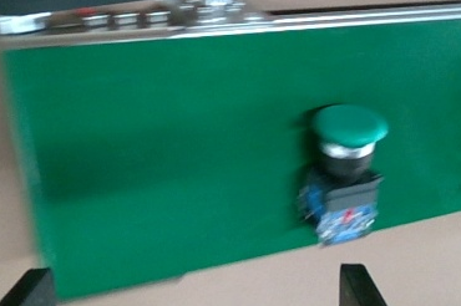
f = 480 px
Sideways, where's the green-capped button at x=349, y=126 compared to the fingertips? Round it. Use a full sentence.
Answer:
Centering the tool tip on the green-capped button at x=349, y=126 calls for a sideways translation of 8 centimeters right.
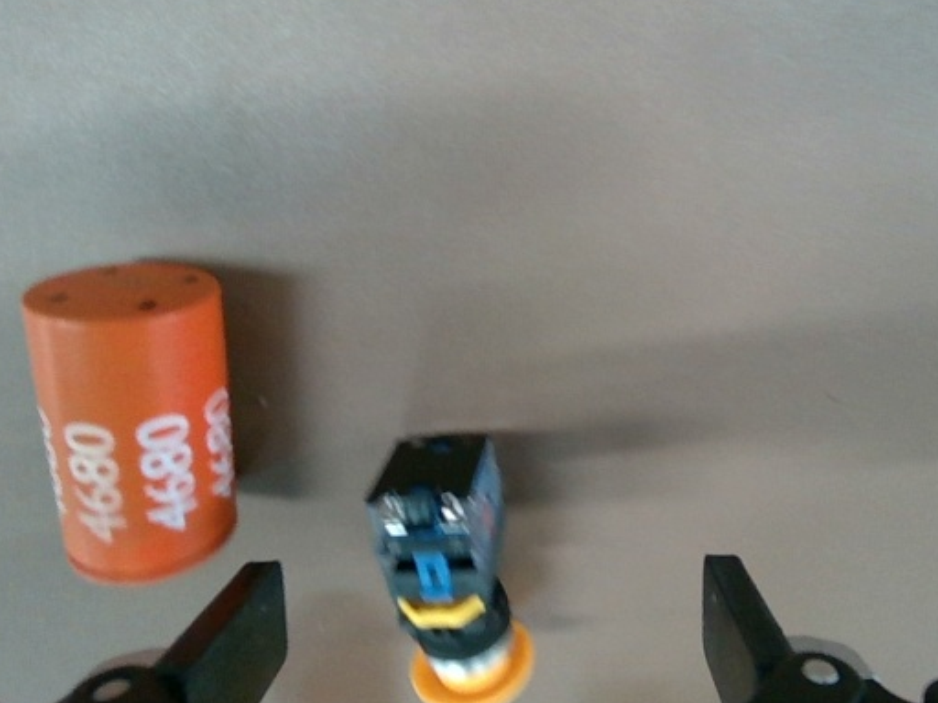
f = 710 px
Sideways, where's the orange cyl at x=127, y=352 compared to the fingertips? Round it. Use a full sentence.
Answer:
Centering the tool tip on the orange cyl at x=127, y=352 calls for a sideways translation of 9 centimeters left.
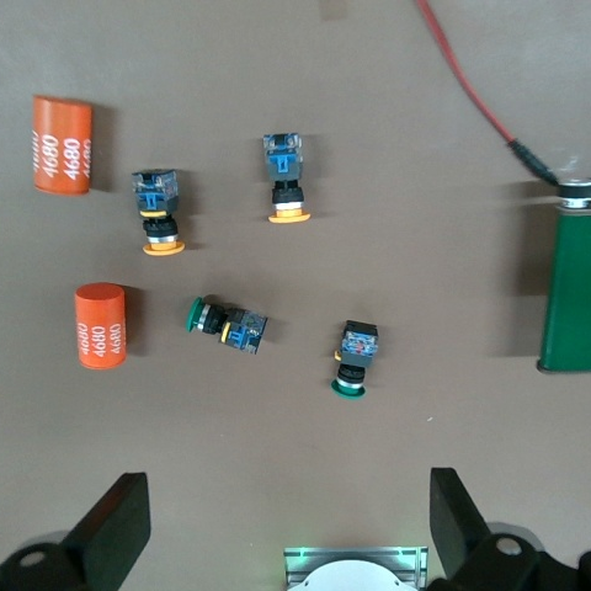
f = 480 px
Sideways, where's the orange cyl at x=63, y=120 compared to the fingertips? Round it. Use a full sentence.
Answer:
Centering the tool tip on the orange cyl at x=63, y=120 calls for a sideways translation of 21 centimeters left.
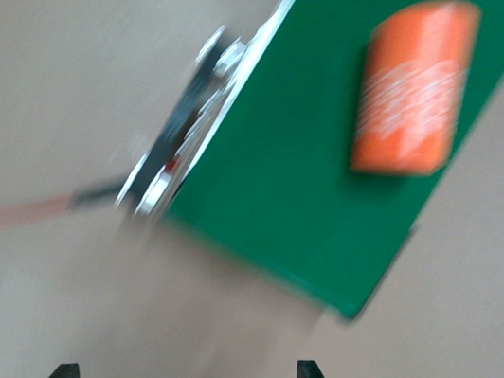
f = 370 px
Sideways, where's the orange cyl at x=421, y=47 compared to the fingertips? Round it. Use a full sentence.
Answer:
Centering the tool tip on the orange cyl at x=421, y=47 calls for a sideways translation of 12 centimeters right.
